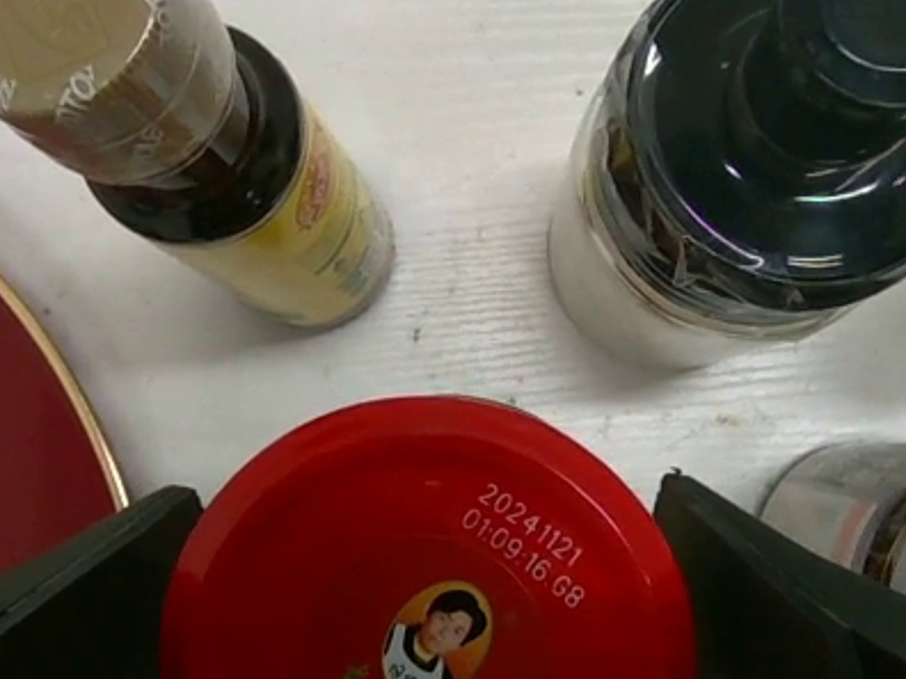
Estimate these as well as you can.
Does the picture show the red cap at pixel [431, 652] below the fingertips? Yes.
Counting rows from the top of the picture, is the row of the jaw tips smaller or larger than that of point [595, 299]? Larger.
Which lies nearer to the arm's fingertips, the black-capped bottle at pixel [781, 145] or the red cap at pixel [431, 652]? The red cap.
